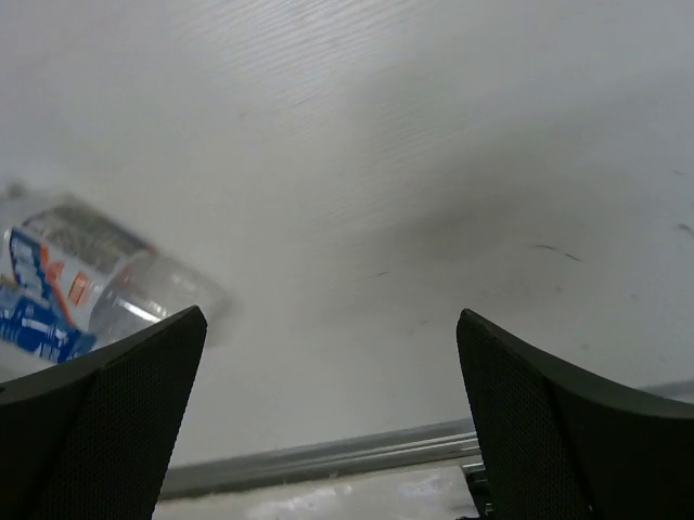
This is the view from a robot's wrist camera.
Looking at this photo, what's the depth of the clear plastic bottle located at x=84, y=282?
29.0 centimeters
